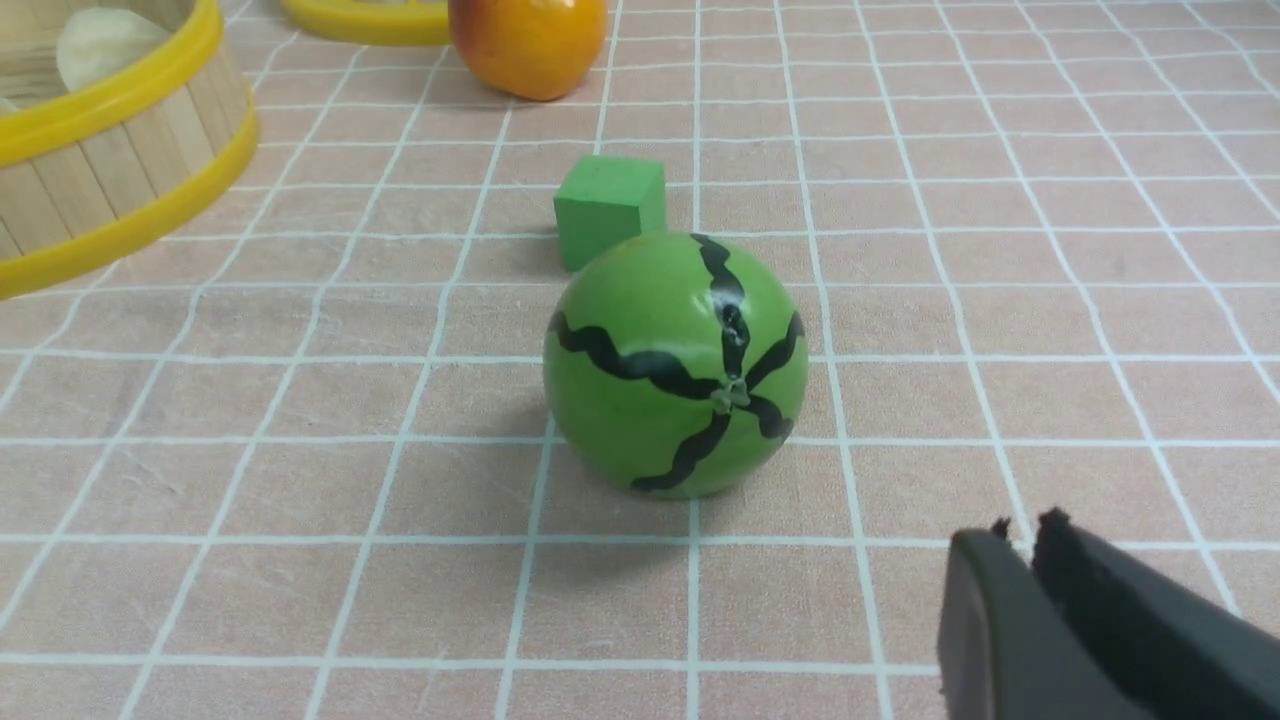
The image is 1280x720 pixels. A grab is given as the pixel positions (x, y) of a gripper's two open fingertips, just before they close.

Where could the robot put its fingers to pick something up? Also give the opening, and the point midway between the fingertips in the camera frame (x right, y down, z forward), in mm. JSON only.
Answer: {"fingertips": [[539, 338], [826, 388]], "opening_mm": 84, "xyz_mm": [5, -4, 256]}

